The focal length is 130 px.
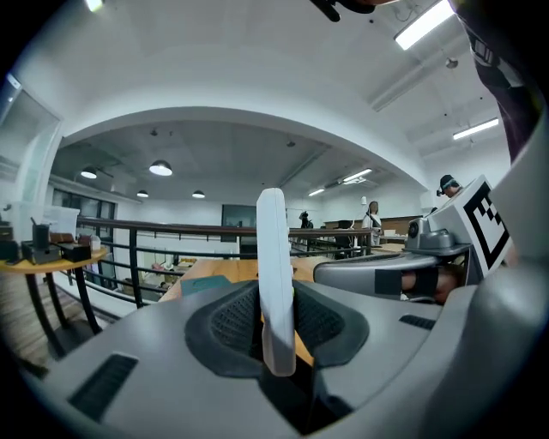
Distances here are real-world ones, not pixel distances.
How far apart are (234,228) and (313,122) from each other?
5.457 feet

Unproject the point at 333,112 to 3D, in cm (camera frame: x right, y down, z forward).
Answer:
(93.2, -166.8, 162.5)

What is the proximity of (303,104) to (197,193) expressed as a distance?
5826mm

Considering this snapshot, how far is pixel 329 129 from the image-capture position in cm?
153.7

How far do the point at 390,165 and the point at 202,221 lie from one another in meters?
7.74

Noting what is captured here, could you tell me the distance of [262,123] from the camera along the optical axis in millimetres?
1428

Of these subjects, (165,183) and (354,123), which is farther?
(165,183)

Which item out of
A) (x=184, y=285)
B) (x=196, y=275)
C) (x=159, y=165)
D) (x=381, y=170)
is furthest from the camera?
(x=381, y=170)

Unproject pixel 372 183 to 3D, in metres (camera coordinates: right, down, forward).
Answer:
(4.506, -1.548, 5.036)

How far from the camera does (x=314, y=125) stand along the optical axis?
1.46 m

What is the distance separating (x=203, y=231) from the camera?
1.03 m

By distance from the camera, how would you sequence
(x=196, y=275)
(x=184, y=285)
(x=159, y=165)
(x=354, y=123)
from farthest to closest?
(x=159, y=165) > (x=354, y=123) > (x=196, y=275) > (x=184, y=285)

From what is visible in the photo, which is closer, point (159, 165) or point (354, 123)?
point (354, 123)

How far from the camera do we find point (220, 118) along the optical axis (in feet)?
4.21

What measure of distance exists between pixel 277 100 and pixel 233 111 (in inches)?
23.94

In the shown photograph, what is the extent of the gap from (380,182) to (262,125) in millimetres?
6301

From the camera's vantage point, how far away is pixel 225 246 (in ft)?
23.28

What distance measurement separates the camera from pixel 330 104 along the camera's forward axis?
1645mm

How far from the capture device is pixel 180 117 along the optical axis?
44.99 inches

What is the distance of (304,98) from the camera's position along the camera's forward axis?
1.49 metres

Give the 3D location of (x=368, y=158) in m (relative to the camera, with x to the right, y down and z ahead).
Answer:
(1.728, -1.095, 1.962)

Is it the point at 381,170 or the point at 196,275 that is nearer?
the point at 196,275

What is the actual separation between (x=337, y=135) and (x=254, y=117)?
115.9 cm
